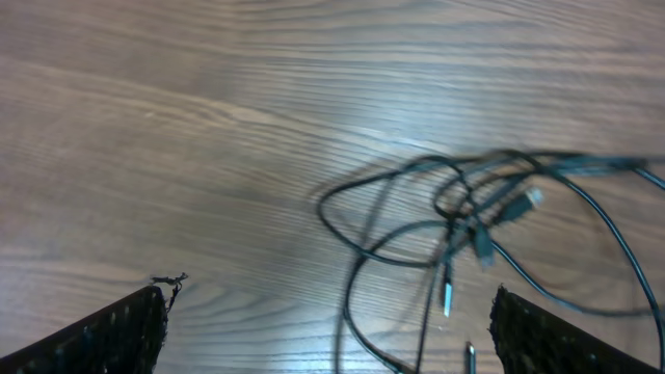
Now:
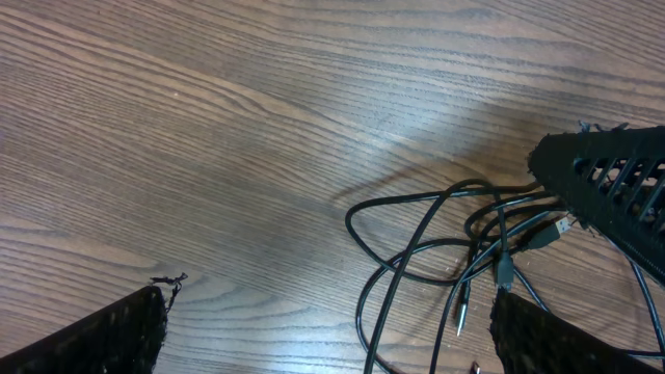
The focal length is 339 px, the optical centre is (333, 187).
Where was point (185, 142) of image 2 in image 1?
[164, 158]
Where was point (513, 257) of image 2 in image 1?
[490, 231]
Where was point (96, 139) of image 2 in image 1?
[81, 164]
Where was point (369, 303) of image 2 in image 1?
[356, 294]
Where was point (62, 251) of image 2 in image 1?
[60, 274]
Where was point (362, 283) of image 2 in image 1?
[346, 274]
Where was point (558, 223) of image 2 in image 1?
[529, 193]
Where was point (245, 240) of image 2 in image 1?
[230, 244]
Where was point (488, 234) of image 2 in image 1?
[461, 212]
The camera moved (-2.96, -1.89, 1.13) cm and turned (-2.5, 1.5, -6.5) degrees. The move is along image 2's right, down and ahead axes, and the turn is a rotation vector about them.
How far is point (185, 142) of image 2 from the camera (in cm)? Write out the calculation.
In image 1: (164, 158)
Lens distortion: small
Corrected for the turn = (164, 158) rotated by (2.5, -1.5, 6.5) degrees = (157, 123)
Parallax in x = 157 - 185 = -28 px
Pixels from centre = 157 - 333 = -176 px
Depth = (focal length * move right - pixels from centre * move ahead) / parallax = (339 * (-2.96) - (-176) * 1.13) / (-28) = (-1003.44 - (-198.88)) / (-28) = -804.56 / (-28) = 28.7 cm
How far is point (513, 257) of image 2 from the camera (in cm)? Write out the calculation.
In image 1: (490, 231)
Lens distortion: small
Corrected for the turn = (490, 231) rotated by (2.5, -1.5, 6.5) degrees = (473, 232)
Parallax in x = 473 - 513 = -40 px
Pixels from centre = 473 - 333 = 140 px
Depth = (focal length * move right - pixels from centre * move ahead) / parallax = (339 * (-2.96) - 140 * 1.13) / (-40) = (-1003.44 - 158.2) / (-40) = -1161.64 / (-40) = 29.0 cm
